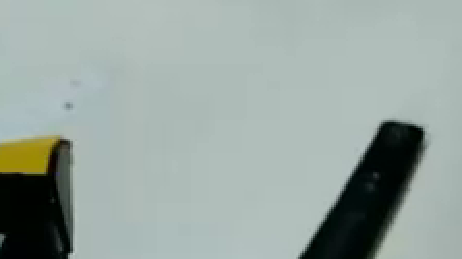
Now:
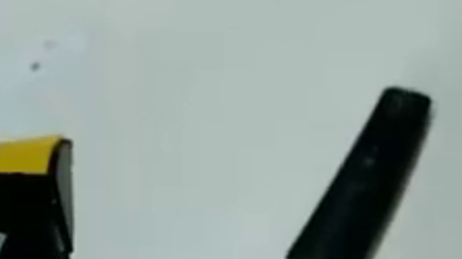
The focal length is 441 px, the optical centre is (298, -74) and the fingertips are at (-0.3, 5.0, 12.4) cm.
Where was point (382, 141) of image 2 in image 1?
[380, 168]
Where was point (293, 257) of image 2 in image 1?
out of view
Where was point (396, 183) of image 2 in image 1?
[392, 202]
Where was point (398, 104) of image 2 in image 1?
[396, 135]
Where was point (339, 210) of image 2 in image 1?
[344, 226]
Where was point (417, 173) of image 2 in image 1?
[411, 193]
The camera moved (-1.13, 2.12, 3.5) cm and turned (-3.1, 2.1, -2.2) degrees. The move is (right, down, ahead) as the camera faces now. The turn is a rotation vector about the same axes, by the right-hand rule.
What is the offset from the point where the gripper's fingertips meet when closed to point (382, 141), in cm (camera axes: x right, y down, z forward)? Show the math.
Match in image 1: (380, 168)
Lens distortion: significant, but it mostly cancels in the depth
Without the rotation = (380, 168) rotated by (3.1, -2.1, 2.2) degrees = (353, 139)
Shift in x = 353 - 382 = -29 px
Pixels from centre = 353 - 298 = 55 px
Depth = (focal length * move right - pixels from centre * move ahead) / shift = (441 * (-1.13) - 55 * 3.5) / (-29) = (-498.33 - 192.5) / (-29) = -690.83 / (-29) = 23.8 cm
Right of the camera: about 5.0 cm
Down from the camera: about 12.9 cm
Offset = (right, down, depth) - fingertips = (5.0, 12.9, 23.8) - (-0.3, 5.0, 12.4) = (5.3, 7.9, 11.4) cm
If I closed now, would that point be between the fingertips? no
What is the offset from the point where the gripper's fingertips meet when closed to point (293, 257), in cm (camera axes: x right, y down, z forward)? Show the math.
Match in image 1: out of view, so can't triangulate
Depth: about 17.6 cm
Right of the camera: about -0.3 cm
Down from the camera: about 16.7 cm
Offset = (right, down, depth) - fingertips = (-0.3, 16.7, 17.6) - (-0.3, 5.0, 12.4) = (0.0, 11.7, 5.2) cm
If I closed now, would that point be between the fingertips? no
